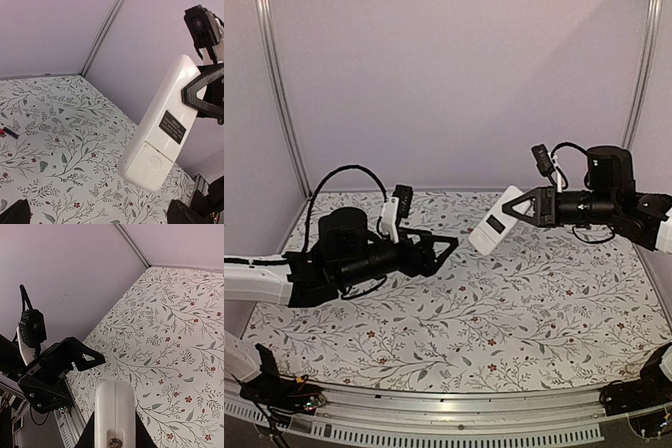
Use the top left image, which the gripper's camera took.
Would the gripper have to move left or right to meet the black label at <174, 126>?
Easy: right.
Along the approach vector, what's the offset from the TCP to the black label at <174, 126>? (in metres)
Roughly 0.073 metres.
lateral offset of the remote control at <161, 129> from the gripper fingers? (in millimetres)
From here, 54 millimetres right.
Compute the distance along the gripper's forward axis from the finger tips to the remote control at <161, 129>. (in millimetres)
Roughly 66 millimetres.
